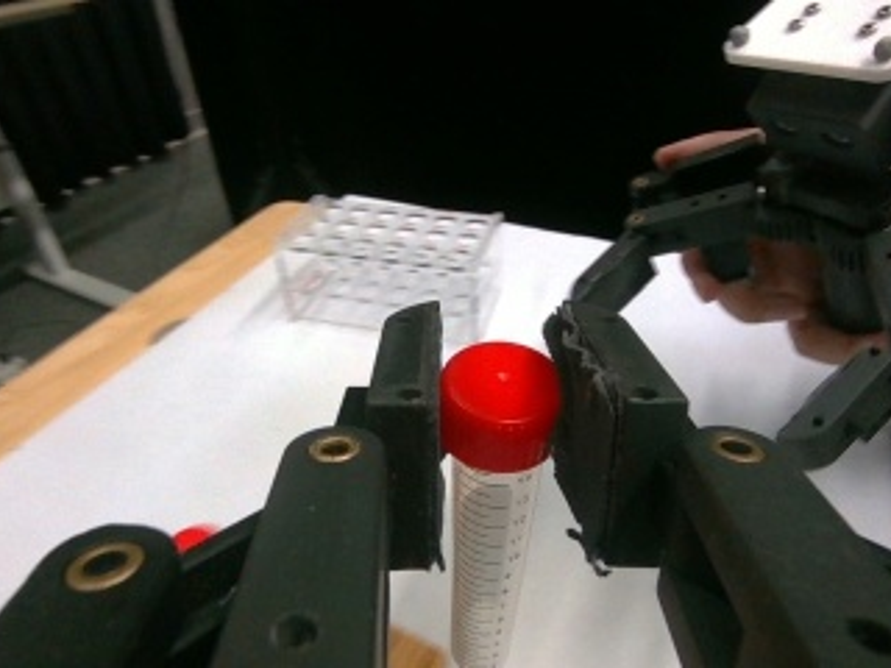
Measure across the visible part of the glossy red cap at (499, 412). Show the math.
Real span ≈ 2.1 cm
Edge pixels: (499, 343), (499, 471)
Span in the image = 471 - 343 = 128 px
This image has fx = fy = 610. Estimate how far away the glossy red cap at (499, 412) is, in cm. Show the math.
Distance from the camera = focal length × real span / span in the image = 610 × 2.1 / 128 = 10.0 cm
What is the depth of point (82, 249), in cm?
187.8
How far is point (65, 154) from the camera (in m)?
2.095
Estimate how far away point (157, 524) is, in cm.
33.8
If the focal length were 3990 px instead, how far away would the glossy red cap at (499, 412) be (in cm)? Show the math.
Distance from the camera = focal length × real span / span in the image = 3990 × 2.1 / 128 = 65.5 cm
